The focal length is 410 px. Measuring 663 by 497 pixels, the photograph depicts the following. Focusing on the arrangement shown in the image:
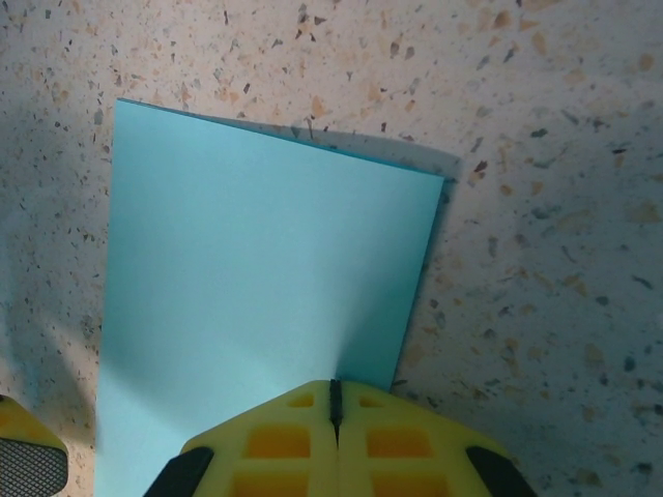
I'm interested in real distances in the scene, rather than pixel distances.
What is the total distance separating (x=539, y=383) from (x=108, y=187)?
0.127 m

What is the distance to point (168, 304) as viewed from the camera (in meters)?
0.118

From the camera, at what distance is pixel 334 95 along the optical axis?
0.085m

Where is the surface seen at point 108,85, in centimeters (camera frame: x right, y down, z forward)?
(-6.6, -4.9, 11.8)

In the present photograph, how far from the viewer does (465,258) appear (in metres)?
0.077

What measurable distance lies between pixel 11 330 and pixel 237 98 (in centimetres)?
15.2

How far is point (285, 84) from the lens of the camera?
90mm

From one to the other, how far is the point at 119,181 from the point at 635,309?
130 millimetres

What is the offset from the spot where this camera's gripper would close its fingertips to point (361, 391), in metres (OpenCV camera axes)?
(0.004, -0.006, -0.009)

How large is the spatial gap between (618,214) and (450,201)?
0.027 metres

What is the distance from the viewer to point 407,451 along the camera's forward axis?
0.238ft

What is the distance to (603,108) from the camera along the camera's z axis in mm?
63

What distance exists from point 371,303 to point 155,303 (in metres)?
0.070

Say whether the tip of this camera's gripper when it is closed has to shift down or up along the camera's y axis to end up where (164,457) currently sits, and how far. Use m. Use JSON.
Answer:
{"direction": "down", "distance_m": 0.032}

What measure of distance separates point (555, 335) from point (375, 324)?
1.35 inches

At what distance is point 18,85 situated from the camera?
0.141m

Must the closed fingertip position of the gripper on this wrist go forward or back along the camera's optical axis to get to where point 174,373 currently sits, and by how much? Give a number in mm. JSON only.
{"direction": "forward", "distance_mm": 29}

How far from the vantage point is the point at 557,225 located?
6.9cm

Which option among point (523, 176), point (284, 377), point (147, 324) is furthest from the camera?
point (147, 324)

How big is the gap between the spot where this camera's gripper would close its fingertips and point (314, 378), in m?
0.009

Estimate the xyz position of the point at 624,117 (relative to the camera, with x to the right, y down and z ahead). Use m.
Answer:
(0.045, -0.021, 0.062)

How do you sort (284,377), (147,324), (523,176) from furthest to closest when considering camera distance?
(147,324) → (284,377) → (523,176)

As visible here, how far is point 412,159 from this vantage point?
0.259ft

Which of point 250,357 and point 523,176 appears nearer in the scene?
point 523,176

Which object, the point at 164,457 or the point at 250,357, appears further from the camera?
the point at 164,457

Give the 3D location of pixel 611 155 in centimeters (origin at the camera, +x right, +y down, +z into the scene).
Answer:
(4.4, -1.5, 6.4)

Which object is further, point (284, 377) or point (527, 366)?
point (284, 377)
